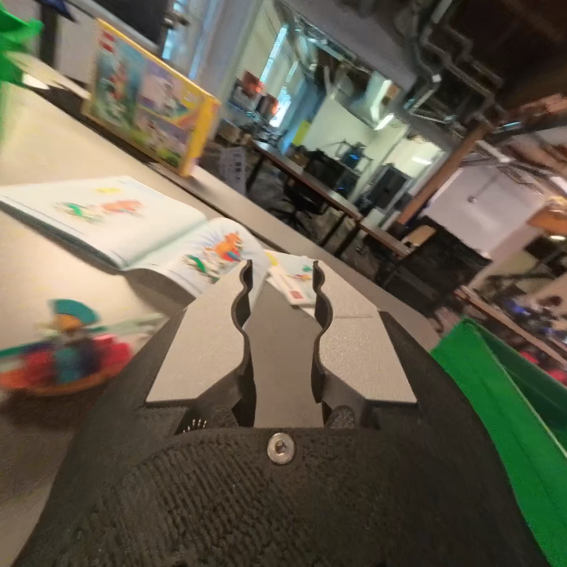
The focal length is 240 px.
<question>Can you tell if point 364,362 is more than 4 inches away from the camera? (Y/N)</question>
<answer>N</answer>
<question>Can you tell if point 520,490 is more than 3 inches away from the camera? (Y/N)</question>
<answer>Y</answer>
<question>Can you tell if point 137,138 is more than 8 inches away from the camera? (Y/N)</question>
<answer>Y</answer>
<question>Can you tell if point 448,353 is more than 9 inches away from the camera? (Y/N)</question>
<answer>Y</answer>
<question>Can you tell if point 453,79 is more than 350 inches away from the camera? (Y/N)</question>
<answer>N</answer>
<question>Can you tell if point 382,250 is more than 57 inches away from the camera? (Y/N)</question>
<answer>Y</answer>
